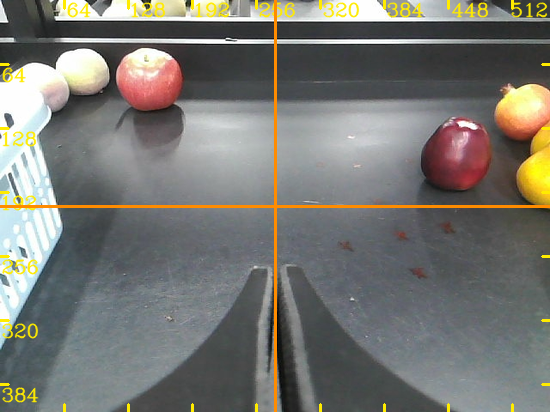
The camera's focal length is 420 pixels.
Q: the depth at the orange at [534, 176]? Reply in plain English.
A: It's roughly 48.9 centimeters from the lens.
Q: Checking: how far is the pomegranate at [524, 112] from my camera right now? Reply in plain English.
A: 58.8 centimeters.
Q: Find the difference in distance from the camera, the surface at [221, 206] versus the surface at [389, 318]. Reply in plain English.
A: Looks like 12.4 centimeters.
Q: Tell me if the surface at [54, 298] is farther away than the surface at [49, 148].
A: no
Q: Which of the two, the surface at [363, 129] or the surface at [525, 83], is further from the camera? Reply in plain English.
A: That's the surface at [525, 83].
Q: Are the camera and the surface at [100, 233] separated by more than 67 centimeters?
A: no
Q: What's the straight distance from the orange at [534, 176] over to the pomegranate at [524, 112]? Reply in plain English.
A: approx 14.1 centimeters
